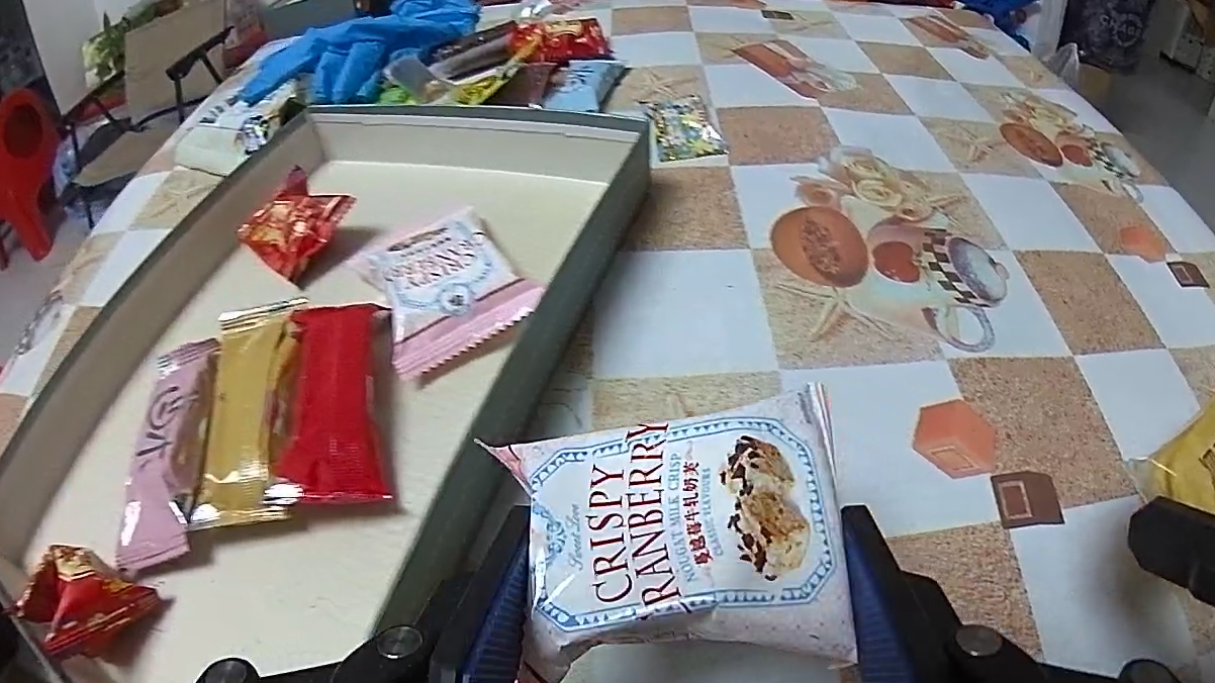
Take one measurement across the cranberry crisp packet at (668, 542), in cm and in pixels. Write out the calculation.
True span ≈ 5.6 cm
Opposite edges: (528, 560), (842, 521)
Apparent span = sqrt((842 - 528)^2 + (560 - 521)^2) = 316 px
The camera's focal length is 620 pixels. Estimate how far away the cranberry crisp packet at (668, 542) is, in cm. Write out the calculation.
Distance = focal length * true span / apparent span = 620 * 5.6 / 316 = 11.0 cm
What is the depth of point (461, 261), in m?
0.210
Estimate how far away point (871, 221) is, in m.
0.266
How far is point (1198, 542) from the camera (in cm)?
10.1
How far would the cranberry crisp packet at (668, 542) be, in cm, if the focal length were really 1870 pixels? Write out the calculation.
Distance = focal length * true span / apparent span = 1870 * 5.6 / 316 = 33.1 cm
